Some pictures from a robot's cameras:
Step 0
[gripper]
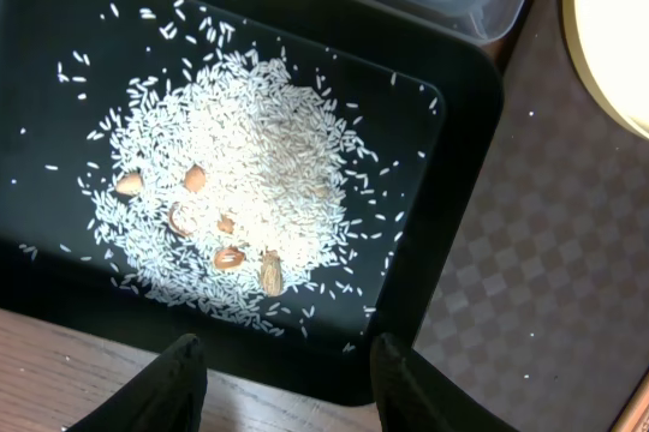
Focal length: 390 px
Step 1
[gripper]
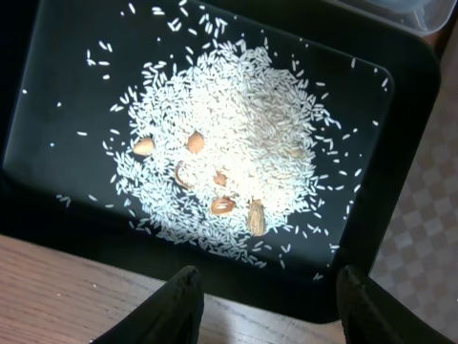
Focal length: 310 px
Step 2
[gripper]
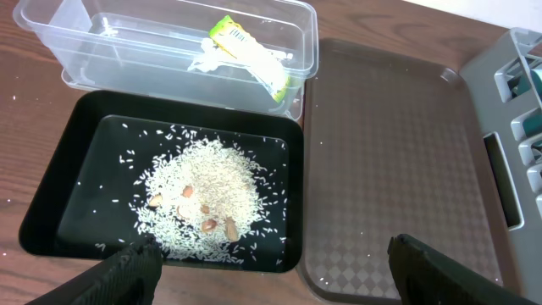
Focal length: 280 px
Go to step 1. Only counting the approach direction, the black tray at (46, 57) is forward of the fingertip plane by 15 cm.
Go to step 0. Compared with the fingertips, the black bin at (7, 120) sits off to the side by 15 cm to the left.
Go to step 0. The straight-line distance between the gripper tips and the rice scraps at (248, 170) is 13 cm.
